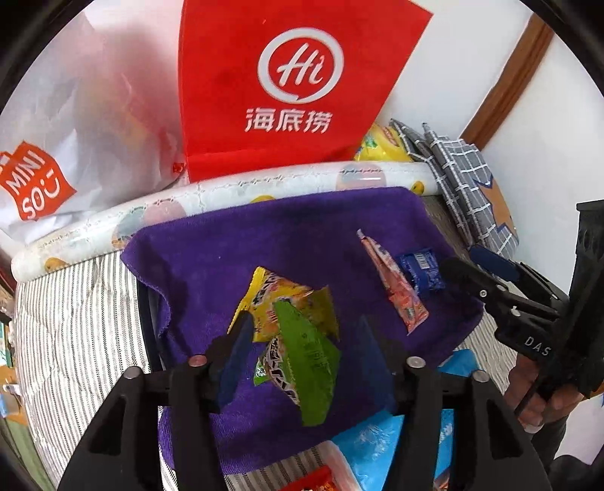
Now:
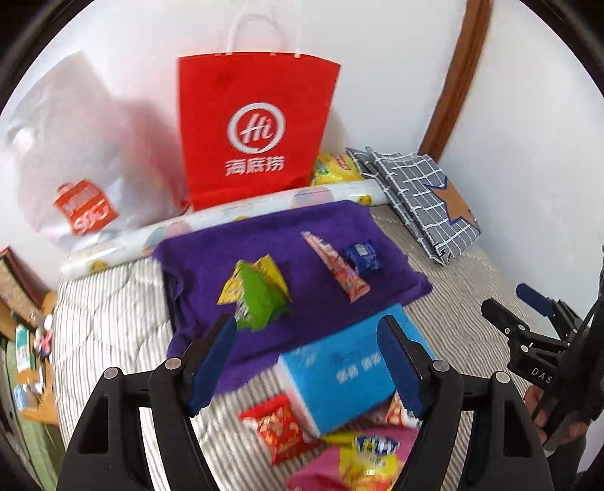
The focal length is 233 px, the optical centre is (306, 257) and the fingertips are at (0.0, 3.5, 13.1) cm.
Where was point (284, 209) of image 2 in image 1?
[327, 190]
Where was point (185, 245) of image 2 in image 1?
[174, 238]
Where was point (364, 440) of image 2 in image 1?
out of view
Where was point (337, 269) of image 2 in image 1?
[395, 288]
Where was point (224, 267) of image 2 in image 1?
[235, 276]
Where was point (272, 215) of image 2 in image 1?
[309, 199]
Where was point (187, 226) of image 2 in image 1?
[179, 207]
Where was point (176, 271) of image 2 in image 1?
[159, 285]
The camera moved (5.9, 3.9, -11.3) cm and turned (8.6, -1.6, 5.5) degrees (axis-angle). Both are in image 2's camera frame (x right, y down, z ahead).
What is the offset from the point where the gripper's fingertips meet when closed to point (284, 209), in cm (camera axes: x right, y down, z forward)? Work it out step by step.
Same point in image 1: (327, 190)
Lens distortion: small
Without the rotation = (327, 190) rotated by (-8.6, 1.6, -5.5) degrees = (328, 224)
Parallax in x = 328 − 284 = 44 px
Pixels from centre = 328 − 306 = 22 px
Depth = (focal length × move right − pixels from centre × move ahead) ÷ parallax = (233 × 5.9 − 22 × (-11.3)) ÷ 44 = (1374.7 − (-248.6)) ÷ 44 = 1623.3 ÷ 44 = 36.9 cm
Right of the camera = (x − centre x) × depth ÷ focal length = (284 − 306) × 36.9 ÷ 233 = -3.5 cm
Down from the camera = (y − centre y) × depth ÷ focal length = (209 − 257) × 36.9 ÷ 233 = -7.6 cm
Offset = (right, down, depth) − fingertips = (-3.5, -7.6, 36.9) − (0.0, 3.5, 13.1) = (-3.5, -11.1, 23.8) cm
Between the fingers? no
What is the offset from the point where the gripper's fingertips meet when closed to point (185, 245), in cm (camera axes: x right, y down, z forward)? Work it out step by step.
Same point in image 1: (174, 238)
Lens distortion: large, but it has little effect on this depth
Without the rotation = (174, 238) rotated by (-8.6, 1.6, -5.5) degrees = (183, 285)
Parallax in y = 285 − 245 = 40 px
Pixels from centre = 285 − 257 = 28 px
Depth = (focal length × move down − pixels from centre × move ahead) ÷ parallax = (233 × 3.9 − 28 × (-11.3)) ÷ 40 = (908.7 − (-316.4)) ÷ 40 = 1225.1 ÷ 40 = 30.6 cm
Right of the camera ≈ -17.5 cm
Down from the camera ≈ -1.7 cm
Offset = (right, down, depth) − fingertips = (-17.5, -1.7, 30.6) − (0.0, 3.5, 13.1) = (-17.5, -5.2, 17.5) cm
Between the fingers? no
